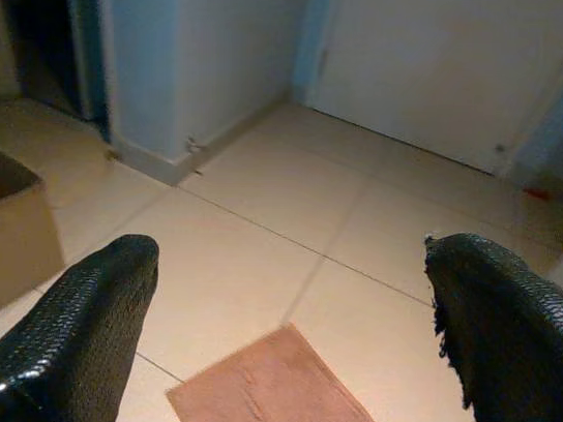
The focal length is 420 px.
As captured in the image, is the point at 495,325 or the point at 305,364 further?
the point at 305,364

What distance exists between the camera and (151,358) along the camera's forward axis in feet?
2.885

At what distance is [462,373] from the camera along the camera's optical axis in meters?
0.097

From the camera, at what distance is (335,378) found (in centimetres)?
91.9

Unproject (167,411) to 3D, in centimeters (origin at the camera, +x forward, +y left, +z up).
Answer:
(80.5, 22.2, -38.9)

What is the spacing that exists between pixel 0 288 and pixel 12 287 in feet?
0.088

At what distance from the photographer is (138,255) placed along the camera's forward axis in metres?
0.087

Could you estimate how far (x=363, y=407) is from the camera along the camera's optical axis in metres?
0.884

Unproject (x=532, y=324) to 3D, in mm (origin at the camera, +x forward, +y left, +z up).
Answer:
(70, -41, -18)

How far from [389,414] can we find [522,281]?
3.048 feet

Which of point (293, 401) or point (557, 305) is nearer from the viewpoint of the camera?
point (557, 305)

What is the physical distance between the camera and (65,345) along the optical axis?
58 millimetres

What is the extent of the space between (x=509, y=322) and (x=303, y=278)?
41.65 inches

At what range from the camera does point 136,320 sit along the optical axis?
0.290 ft

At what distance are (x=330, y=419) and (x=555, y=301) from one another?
885 millimetres

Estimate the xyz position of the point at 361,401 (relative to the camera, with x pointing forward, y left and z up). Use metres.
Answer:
(0.893, -0.168, -0.403)

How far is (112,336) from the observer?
0.235 feet

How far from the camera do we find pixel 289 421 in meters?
0.835

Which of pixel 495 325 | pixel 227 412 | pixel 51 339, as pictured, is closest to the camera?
pixel 51 339

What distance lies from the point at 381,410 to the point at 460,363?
89.4cm

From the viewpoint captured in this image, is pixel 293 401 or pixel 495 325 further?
pixel 293 401

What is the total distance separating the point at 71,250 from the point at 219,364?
503 mm

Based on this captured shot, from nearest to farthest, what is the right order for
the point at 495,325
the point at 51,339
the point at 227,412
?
the point at 51,339 → the point at 495,325 → the point at 227,412
